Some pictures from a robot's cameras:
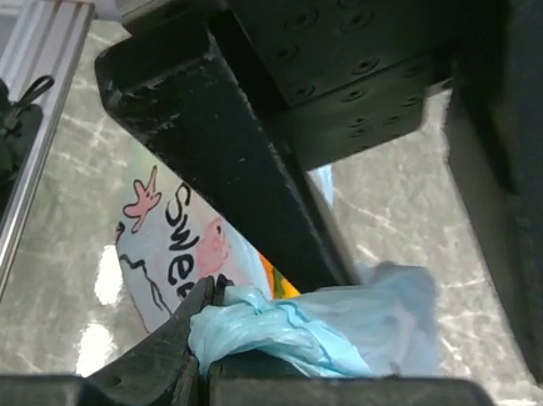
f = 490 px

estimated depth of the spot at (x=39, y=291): 0.479 meters
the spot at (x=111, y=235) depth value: 0.519 meters
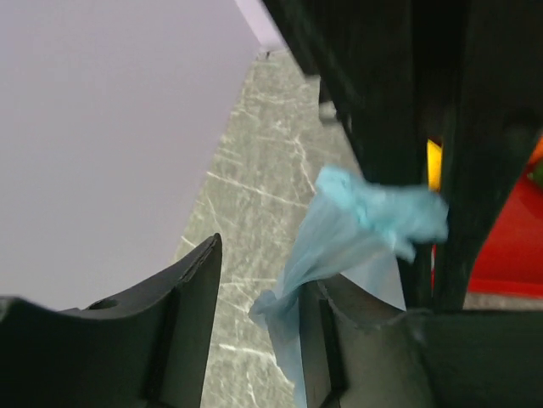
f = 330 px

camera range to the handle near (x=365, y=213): 0.082 meters
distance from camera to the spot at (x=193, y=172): 0.685 meters
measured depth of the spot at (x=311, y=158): 0.609 meters
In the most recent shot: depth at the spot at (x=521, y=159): 0.069 meters
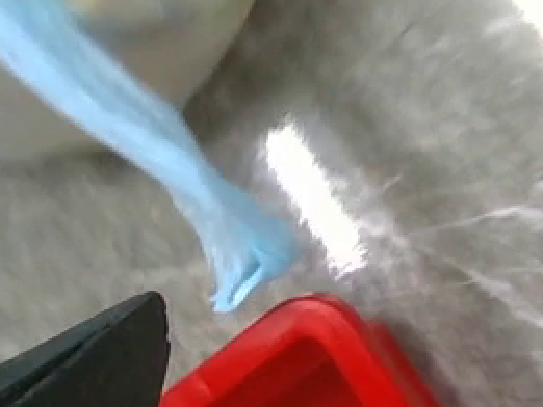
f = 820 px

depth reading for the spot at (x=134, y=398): 0.137 meters
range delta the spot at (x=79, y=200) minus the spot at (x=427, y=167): 0.078 meters
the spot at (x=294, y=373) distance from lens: 0.354 meters
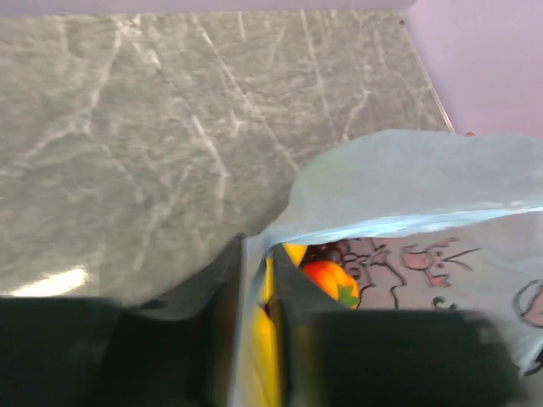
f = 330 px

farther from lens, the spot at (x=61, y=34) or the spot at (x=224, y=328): the spot at (x=61, y=34)
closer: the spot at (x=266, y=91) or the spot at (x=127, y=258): the spot at (x=127, y=258)
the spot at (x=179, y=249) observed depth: 0.422 meters
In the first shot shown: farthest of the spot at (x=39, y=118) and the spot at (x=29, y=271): the spot at (x=39, y=118)
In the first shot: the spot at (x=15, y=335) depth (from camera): 0.454 meters
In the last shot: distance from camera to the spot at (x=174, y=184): 0.440 meters
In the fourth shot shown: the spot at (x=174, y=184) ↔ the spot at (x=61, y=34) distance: 0.234 meters
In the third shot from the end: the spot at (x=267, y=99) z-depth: 0.738 meters
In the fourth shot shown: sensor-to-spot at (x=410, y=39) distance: 0.829 meters
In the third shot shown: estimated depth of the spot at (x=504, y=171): 0.334 meters
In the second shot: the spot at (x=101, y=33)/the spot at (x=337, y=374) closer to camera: the spot at (x=337, y=374)
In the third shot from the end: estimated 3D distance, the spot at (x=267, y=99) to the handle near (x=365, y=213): 0.699 meters
